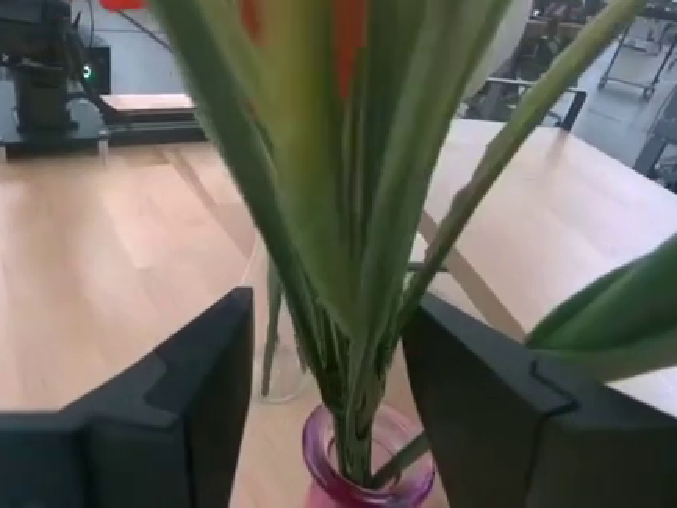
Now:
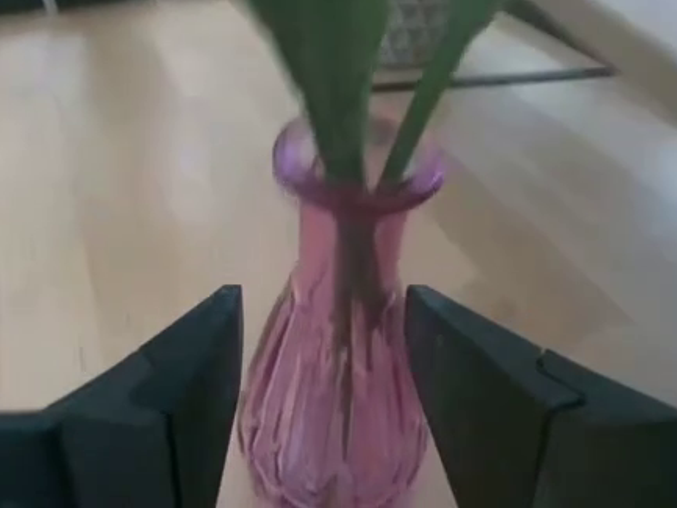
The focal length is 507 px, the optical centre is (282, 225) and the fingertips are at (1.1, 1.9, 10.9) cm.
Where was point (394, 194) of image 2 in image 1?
[390, 487]
